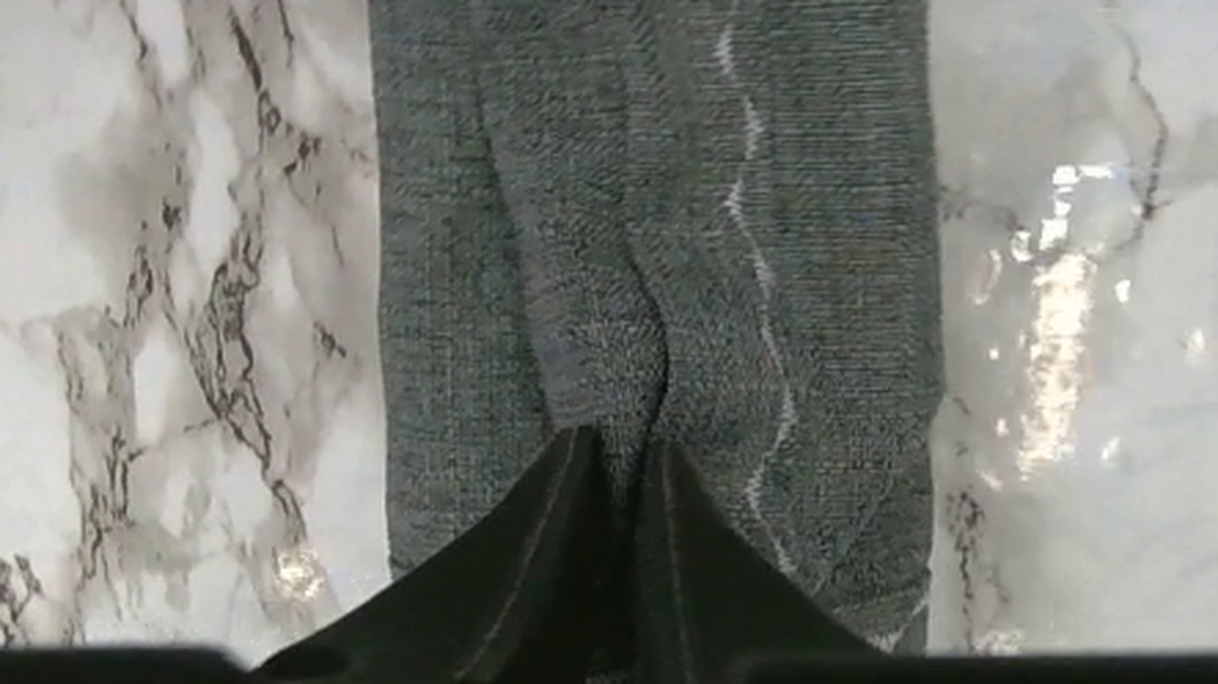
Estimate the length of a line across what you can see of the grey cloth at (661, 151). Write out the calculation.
Physical span ≈ 8.2 cm
Edges: (382, 158), (929, 145)
Span in the image = √((929 − 382)² + (158 − 145)²) = 547 px
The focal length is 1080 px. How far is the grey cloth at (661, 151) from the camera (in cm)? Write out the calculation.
Depth = focal length × physical span ÷ span in the image = 1080 × 8.2 ÷ 547 = 16.2 cm
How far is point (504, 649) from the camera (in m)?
0.078
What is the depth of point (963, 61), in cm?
17.6
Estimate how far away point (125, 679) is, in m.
0.033
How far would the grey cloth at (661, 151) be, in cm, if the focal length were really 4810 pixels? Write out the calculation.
Depth = focal length × physical span ÷ span in the image = 4810 × 8.2 ÷ 547 = 72.1 cm
